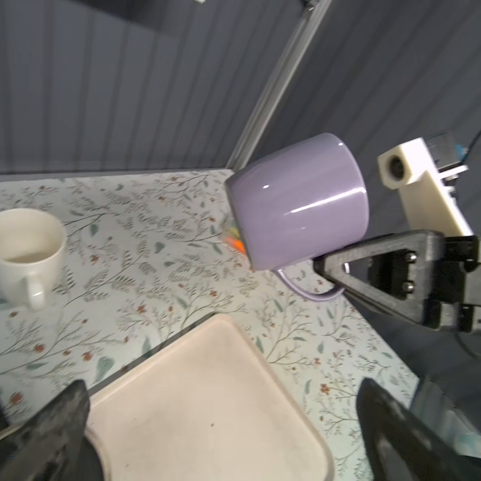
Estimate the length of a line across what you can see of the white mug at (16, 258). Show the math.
True size ≈ 10.9 cm
Edge pixels: (7, 300), (29, 208)
Size in pixels = √((29 - 7)² + (300 - 208)²) = 95 px
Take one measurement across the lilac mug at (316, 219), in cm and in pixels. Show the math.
True size ≈ 8.8 cm
Edge pixels: (245, 247), (367, 200)
Size in pixels = √((367 - 245)² + (247 - 200)²) = 131 px
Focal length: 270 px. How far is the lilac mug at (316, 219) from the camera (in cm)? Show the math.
Depth = focal length · true size / size in pixels = 270 · 8.8 / 131 = 18.1 cm
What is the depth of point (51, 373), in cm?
32.2
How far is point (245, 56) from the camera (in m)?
0.63
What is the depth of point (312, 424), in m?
0.41
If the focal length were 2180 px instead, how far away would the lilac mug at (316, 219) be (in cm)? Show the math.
Depth = focal length · true size / size in pixels = 2180 · 8.8 / 131 = 146.4 cm
